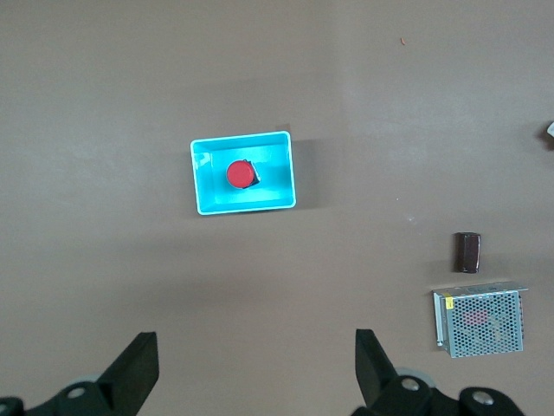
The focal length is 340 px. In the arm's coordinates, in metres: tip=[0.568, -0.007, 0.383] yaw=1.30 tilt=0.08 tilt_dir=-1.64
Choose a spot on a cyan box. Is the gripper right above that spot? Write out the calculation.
Cyan box: pixel (200, 177)
Going straight down, the gripper lands at: (292, 224)
Error right in the picture ≈ -0.138 m
Error up in the picture ≈ 0.081 m
Picture right, in the arm's axes = (cos(yaw), sin(yaw)) = (cos(1.30), sin(1.30)) = (0.267, 0.964)
Picture up, in the arm's axes = (-sin(yaw), cos(yaw)) = (-0.964, 0.267)
Move = error right × picture right + error up × picture up = -0.138 × (0.267, 0.964) + 0.081 × (-0.964, 0.267) = (-0.115, -0.111) m
New position = tip + move = (0.568, -0.007) + (-0.115, -0.111) = (0.453, -0.118) m
Distance to move = √((-0.115)² + (-0.111)²) = 0.160 m
Lined up (within 0.02 m)? 0.160 ≥ 0.02, so no
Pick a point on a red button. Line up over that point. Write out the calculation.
Red button: pixel (241, 173)
Going straight down, the gripper lands at: (292, 224)
Error right in the picture ≈ -0.068 m
Error up in the picture ≈ 0.084 m
Picture right, in the arm's axes = (cos(yaw), sin(yaw)) = (cos(1.30), sin(1.30)) = (0.267, 0.964)
Picture up, in the arm's axes = (-sin(yaw), cos(yaw)) = (-0.964, 0.267)
Move = error right × picture right + error up × picture up = -0.068 × (0.267, 0.964) + 0.084 × (-0.964, 0.267) = (-0.099, -0.043) m
New position = tip + move = (0.568, -0.007) + (-0.099, -0.043) = (0.469, -0.050) m
Distance to move = √((-0.099)² + (-0.043)²) = 0.108 m
Lined up before the move (within 0.02 m)? 0.108 ≥ 0.02, so no
